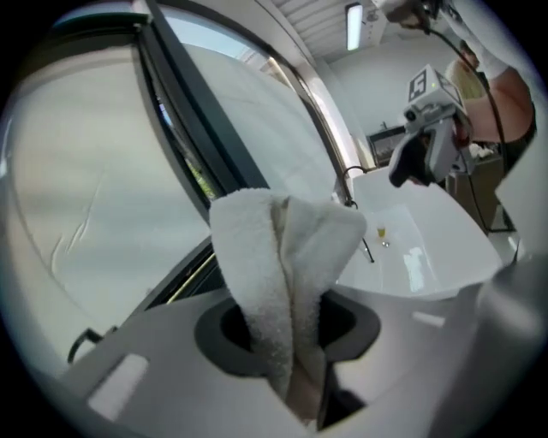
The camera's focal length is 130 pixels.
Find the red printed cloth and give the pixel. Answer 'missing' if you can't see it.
missing
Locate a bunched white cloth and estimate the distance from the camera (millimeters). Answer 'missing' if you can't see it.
column 274, row 266, 56 millimeters
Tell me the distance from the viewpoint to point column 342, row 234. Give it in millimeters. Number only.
64
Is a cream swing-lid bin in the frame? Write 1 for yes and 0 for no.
0
